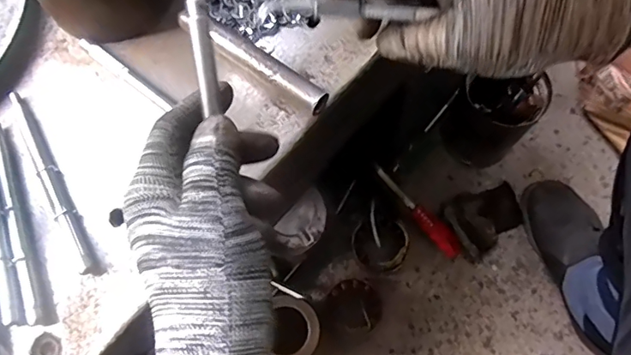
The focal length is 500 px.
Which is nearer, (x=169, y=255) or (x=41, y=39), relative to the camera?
(x=169, y=255)

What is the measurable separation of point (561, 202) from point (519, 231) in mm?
76

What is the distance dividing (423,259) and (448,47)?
22.18 inches

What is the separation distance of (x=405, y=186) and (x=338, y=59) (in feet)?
1.465

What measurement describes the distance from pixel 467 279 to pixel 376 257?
0.152m

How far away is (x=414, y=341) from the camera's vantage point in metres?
0.753

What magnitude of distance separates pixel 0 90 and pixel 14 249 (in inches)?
5.40

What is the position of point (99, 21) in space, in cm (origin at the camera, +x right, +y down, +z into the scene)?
(-17.1, -12.3, 39.5)

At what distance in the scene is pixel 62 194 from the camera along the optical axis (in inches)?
14.81

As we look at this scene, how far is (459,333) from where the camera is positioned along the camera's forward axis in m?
0.753

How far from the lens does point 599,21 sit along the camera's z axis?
25.6 centimetres

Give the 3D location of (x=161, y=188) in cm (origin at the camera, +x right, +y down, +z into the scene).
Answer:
(-7.7, 0.5, 25.0)

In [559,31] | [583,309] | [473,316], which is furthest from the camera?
[473,316]

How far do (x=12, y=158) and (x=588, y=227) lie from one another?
0.737 metres

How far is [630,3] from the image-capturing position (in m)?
0.253

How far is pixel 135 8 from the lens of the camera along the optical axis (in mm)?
396

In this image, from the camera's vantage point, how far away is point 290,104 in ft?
1.315

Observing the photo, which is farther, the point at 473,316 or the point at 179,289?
the point at 473,316

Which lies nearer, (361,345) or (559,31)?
(559,31)

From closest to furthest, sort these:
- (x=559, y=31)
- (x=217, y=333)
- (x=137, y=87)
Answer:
(x=217, y=333) < (x=559, y=31) < (x=137, y=87)

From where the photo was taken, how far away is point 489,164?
2.654ft

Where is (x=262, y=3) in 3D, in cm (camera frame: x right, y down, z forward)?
(-4.4, -14.5, 41.7)

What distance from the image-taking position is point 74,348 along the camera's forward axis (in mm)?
348
